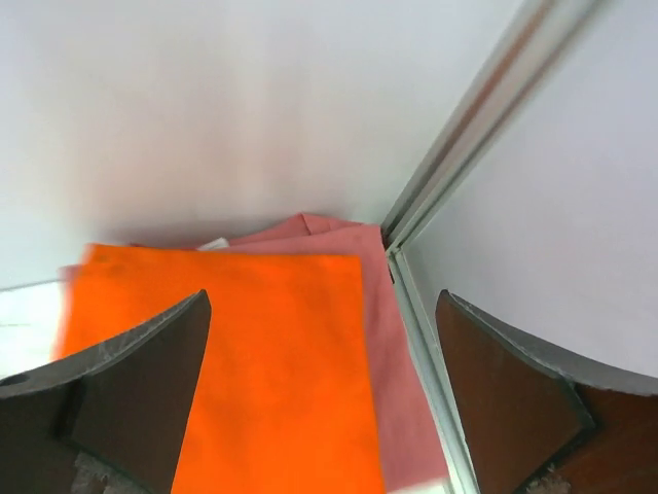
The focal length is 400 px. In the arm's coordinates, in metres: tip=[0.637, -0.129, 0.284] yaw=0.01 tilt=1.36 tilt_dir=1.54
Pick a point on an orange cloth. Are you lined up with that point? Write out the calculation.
Orange cloth: pixel (282, 422)
Where the gripper would land, going straight down: (286, 383)
Offset right in the picture ≈ -0.002 m
Offset up in the picture ≈ -0.027 m
Picture right, in the arm's axes = (cos(yaw), sin(yaw)) = (cos(0.01), sin(0.01)) = (1.000, 0.010)
Picture up, in the arm's axes = (-sin(yaw), cos(yaw)) = (-0.010, 1.000)
Move = offset right × picture right + offset up × picture up = -0.002 × (1.000, 0.010) + (-0.027) × (-0.010, 1.000) = (-0.002, -0.027) m
Goal = tip + move = (0.637, -0.129) + (-0.002, -0.027) = (0.635, -0.156) m
Length of the move = √((-0.002)² + (-0.027)²) = 0.027 m
Lined up (within 0.02 m)? 0.027 ≥ 0.02, so no
